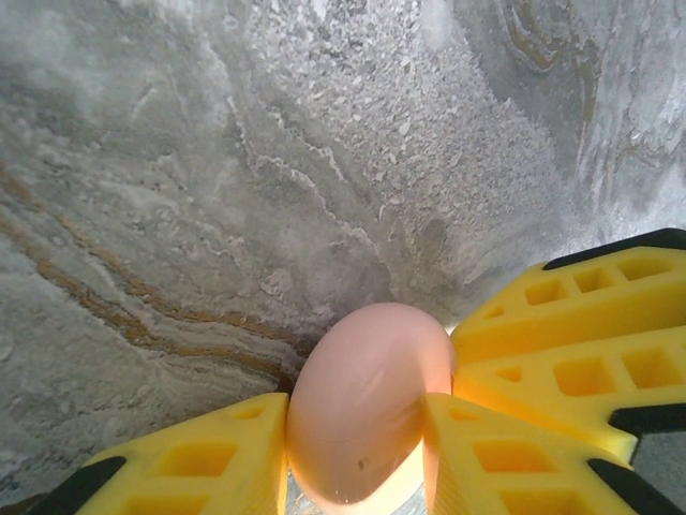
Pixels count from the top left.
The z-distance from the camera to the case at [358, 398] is 3.2 in.
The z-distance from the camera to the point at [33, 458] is 2.6 in.
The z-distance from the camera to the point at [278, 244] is 3.4 in.
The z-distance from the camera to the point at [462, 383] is 3.9 in.
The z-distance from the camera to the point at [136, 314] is 2.8 in.
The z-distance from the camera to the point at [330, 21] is 3.3 in.
